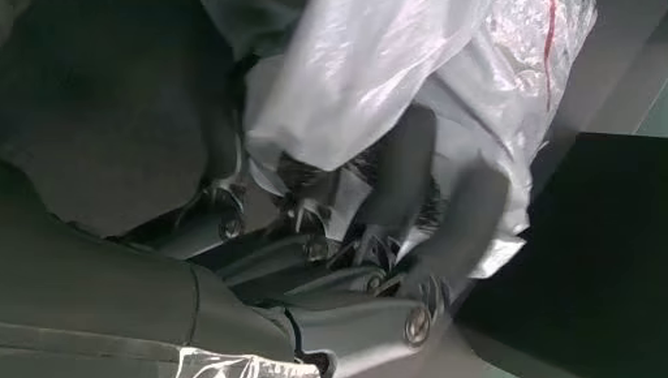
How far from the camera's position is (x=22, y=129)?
0.585 feet

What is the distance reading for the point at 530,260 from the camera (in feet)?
0.987

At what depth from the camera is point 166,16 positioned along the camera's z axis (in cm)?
19.6

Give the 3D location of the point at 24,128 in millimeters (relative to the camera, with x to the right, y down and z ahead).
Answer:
(-95, -19, 179)

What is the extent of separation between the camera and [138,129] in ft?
0.648

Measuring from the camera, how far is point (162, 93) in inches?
7.86

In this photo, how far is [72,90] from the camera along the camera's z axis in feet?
0.603

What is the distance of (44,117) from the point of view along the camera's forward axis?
181mm

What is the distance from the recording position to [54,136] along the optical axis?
7.22 inches

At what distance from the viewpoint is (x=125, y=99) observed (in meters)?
0.194
